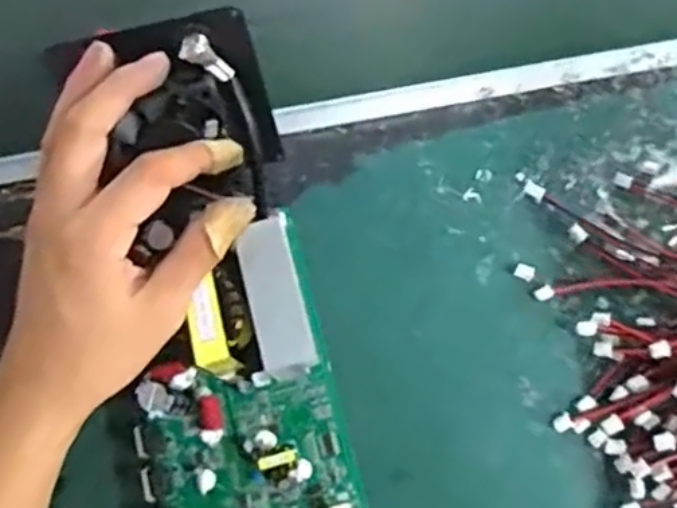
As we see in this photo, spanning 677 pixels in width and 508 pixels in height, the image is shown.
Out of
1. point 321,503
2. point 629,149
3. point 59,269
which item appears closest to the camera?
point 59,269

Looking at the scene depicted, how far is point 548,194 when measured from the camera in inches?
16.56

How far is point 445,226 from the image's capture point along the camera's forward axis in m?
0.420

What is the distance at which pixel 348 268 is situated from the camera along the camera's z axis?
1.383 ft

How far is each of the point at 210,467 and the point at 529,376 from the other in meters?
0.168

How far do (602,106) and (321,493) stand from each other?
261 millimetres

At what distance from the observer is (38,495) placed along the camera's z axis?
35.0 centimetres

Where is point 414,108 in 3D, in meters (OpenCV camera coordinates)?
(0.044, -0.084, 0.441)

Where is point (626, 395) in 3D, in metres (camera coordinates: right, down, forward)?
(0.145, 0.071, 0.387)

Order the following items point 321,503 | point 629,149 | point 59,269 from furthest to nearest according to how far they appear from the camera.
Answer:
point 629,149, point 321,503, point 59,269

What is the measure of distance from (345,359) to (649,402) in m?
0.153

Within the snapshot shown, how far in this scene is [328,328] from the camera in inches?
16.40

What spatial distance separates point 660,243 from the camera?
1.346 ft

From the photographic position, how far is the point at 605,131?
429 mm

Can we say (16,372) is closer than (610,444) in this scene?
Yes

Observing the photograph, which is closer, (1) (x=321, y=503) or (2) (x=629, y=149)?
(1) (x=321, y=503)

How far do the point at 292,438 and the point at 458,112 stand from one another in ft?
0.662

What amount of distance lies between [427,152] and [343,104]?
0.058 m

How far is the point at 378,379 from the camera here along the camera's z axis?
412mm

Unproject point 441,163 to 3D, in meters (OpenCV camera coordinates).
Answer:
(0.058, -0.051, 0.428)

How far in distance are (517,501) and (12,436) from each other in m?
0.239

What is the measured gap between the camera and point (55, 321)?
333 millimetres

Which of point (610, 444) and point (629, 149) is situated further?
point (629, 149)
